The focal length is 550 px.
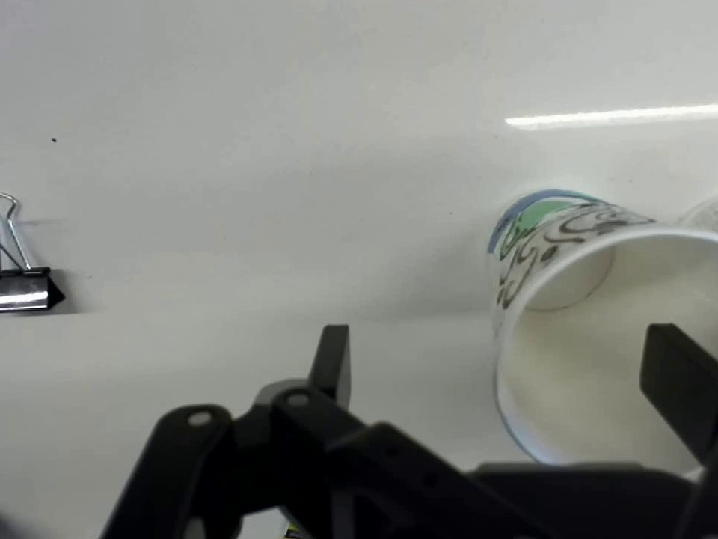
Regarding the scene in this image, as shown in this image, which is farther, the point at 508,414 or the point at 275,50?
the point at 275,50

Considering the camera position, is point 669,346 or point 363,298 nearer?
point 669,346

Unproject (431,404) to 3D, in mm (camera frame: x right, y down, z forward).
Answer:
(40, 74, 296)

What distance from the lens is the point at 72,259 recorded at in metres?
0.275

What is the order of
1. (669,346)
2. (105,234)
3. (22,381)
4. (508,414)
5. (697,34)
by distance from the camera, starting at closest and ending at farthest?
(669,346) → (508,414) → (697,34) → (105,234) → (22,381)

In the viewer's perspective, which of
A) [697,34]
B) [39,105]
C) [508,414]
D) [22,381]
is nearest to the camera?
[508,414]

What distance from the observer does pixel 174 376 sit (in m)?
0.297

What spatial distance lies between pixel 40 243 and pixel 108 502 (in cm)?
16.1

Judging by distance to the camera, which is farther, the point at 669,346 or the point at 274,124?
the point at 274,124

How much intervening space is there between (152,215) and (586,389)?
0.681 feet

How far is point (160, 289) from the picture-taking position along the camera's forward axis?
0.913 feet

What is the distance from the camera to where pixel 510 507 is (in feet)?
0.247

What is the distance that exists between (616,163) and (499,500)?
20.9cm

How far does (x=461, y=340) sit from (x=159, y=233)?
0.157 m

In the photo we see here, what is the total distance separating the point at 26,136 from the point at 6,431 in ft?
0.550

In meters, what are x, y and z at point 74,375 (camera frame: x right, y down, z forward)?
(-0.149, 0.056, 0.300)

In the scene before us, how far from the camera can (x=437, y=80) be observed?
23.4 centimetres

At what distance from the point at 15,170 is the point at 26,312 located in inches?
2.86

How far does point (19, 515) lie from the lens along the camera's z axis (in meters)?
0.340

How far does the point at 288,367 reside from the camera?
0.292m

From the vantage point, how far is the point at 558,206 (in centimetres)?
21.3

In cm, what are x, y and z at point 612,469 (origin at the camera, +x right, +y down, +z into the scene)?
(4.4, 3.5, 9.3)

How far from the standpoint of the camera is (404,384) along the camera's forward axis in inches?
11.50
